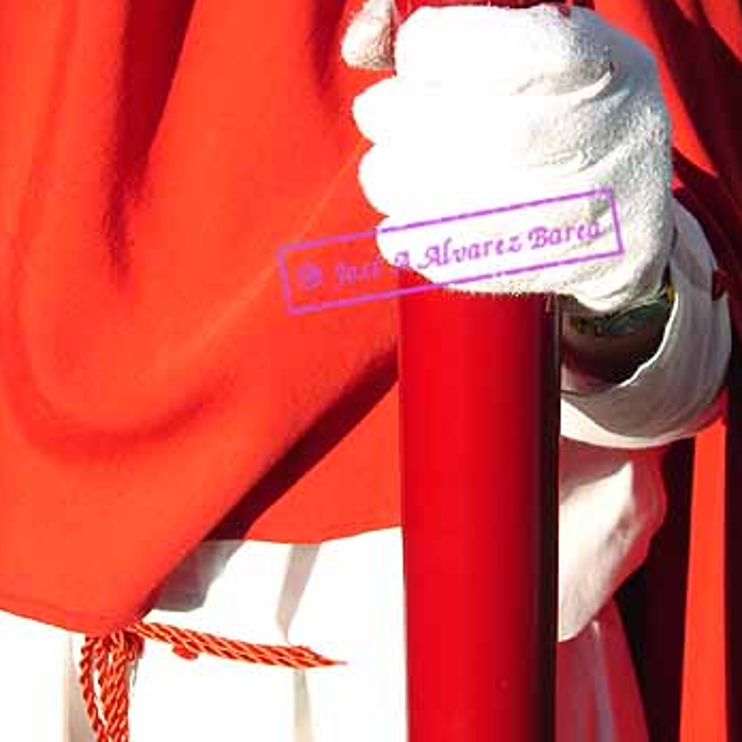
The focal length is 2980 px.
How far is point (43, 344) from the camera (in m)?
1.163
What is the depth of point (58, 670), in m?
1.253
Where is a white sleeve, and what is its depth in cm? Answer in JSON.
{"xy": [670, 369], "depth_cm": 108.7}
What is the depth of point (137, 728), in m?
1.234
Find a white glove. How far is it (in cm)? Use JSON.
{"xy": [517, 150], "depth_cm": 92.5}
